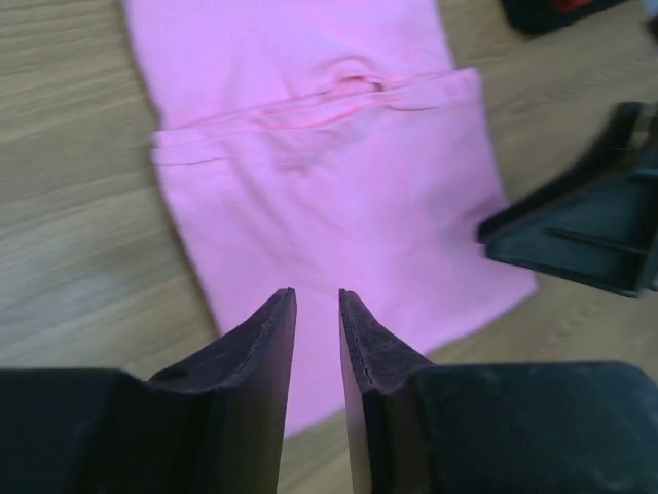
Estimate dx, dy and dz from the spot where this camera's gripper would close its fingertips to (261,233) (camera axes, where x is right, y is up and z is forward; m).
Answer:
(-0.039, 0.029, 0.109)

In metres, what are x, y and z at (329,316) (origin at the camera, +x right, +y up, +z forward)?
(-0.002, -0.043, 0.272)

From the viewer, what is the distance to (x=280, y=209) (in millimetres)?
262

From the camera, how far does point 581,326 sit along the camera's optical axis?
0.40 metres

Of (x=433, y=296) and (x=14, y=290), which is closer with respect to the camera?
(x=14, y=290)

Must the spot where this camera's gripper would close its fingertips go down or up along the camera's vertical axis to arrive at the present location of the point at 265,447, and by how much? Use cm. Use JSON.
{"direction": "down", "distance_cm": 3.0}

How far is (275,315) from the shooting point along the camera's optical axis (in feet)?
0.37

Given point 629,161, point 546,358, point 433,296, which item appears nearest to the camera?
point 629,161

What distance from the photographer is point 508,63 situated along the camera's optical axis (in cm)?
36.5

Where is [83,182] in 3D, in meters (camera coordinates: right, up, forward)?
(-0.136, 0.038, 0.219)

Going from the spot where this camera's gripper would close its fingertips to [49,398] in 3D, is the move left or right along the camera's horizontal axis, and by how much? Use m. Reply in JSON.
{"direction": "left", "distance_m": 0.017}

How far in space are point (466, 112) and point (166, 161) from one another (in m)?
0.24

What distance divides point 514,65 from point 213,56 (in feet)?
0.91

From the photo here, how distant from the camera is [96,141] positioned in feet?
0.73

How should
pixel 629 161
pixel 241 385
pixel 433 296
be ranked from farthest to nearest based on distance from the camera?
pixel 433 296, pixel 629 161, pixel 241 385

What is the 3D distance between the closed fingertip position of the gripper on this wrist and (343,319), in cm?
4.0

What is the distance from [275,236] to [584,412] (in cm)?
23.8

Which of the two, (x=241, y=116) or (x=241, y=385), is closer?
(x=241, y=385)

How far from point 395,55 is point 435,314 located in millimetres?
202

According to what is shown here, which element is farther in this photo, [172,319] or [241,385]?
[172,319]

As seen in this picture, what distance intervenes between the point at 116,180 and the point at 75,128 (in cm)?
3.4

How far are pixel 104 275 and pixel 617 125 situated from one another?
0.31m

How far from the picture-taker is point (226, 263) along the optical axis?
0.25 m

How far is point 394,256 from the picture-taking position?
0.30 meters

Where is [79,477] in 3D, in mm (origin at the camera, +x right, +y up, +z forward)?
(-20, -18, 32)

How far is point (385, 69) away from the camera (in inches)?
11.81

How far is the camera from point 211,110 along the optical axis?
0.25 m
